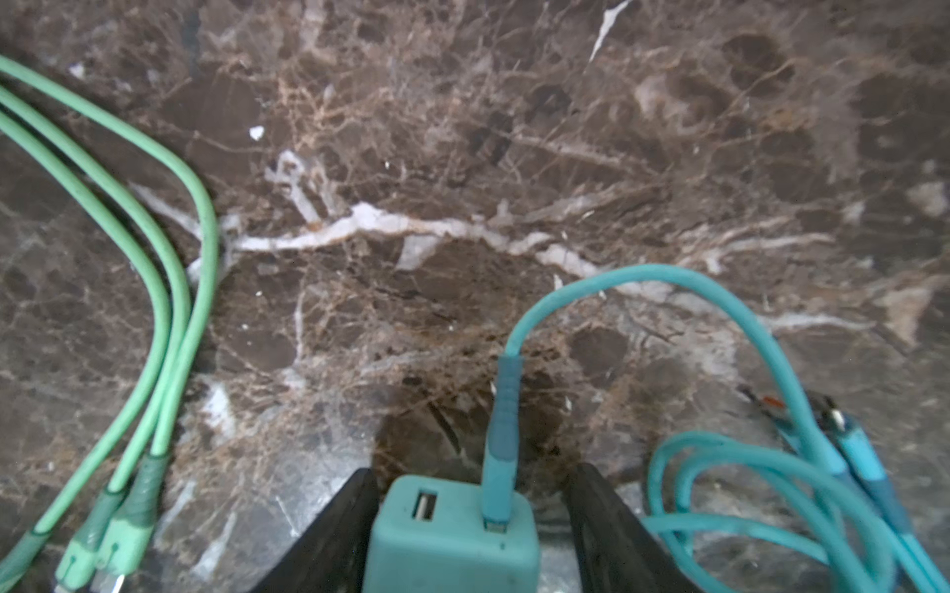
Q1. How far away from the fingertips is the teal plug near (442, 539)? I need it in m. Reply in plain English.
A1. Measured at the fingertips, my distance to the teal plug near (442, 539) is 0.024 m.

